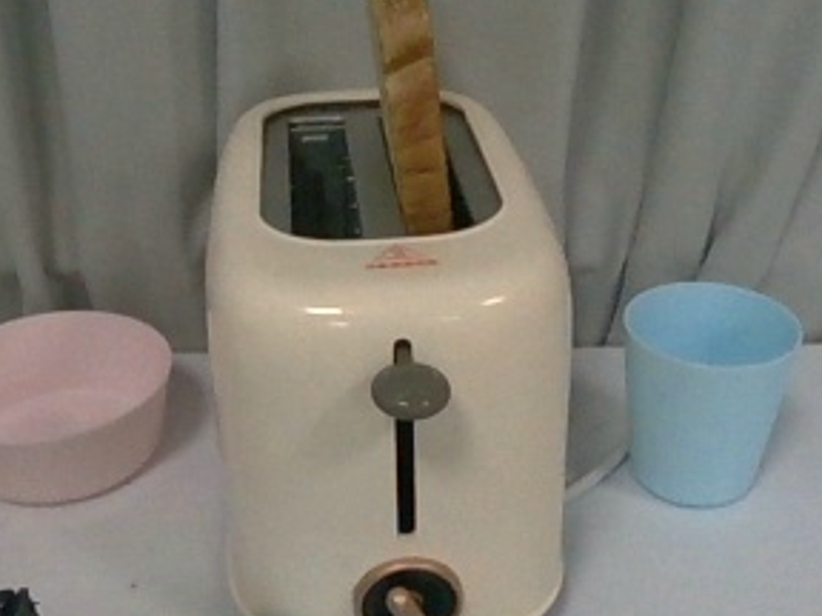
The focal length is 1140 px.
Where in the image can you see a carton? no carton in this image
